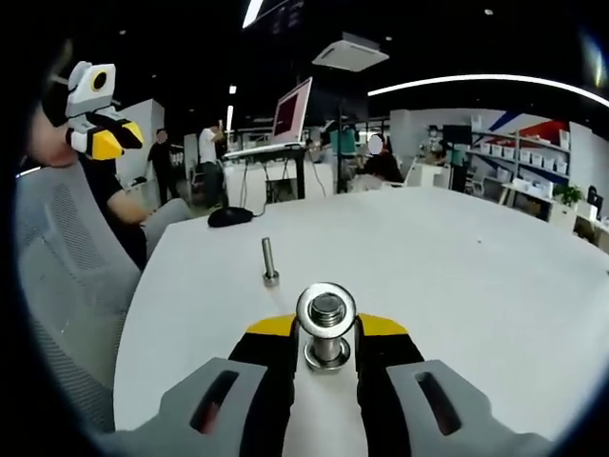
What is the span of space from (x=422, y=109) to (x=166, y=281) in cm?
603.6

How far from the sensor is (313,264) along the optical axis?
0.893ft

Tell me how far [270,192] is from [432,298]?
1.975m

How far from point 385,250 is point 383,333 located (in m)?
0.232

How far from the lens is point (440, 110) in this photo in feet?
12.854

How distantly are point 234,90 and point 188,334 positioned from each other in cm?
516.8

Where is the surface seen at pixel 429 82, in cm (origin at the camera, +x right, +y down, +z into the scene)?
(216.3, -283.7, 272.9)

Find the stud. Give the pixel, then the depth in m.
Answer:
(327, 335), 0.106 m

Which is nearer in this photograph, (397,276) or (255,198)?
(397,276)

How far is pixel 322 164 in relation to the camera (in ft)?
7.282

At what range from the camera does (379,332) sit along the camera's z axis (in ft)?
0.278

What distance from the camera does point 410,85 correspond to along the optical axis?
3106 millimetres

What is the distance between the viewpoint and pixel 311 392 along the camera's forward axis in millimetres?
104

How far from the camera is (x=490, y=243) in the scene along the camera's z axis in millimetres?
302

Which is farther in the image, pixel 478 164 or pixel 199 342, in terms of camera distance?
pixel 478 164

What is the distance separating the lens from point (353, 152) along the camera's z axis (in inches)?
70.49

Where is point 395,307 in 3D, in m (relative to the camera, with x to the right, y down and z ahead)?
(0.078, 0.083, 0.185)

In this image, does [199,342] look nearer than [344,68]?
Yes
